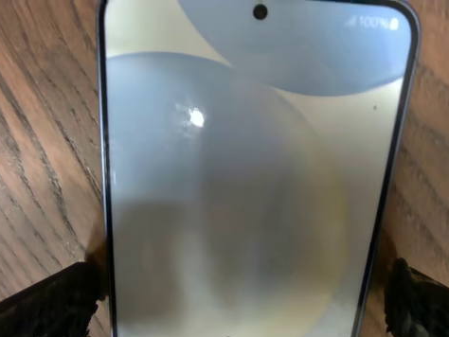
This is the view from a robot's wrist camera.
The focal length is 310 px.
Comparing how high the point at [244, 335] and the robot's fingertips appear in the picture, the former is lower.
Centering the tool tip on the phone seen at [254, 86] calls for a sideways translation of 0.3 cm to the right.
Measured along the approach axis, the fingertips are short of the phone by 1.1 cm.
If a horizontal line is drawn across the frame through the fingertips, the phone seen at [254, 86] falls above it.
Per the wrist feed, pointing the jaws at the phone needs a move up.
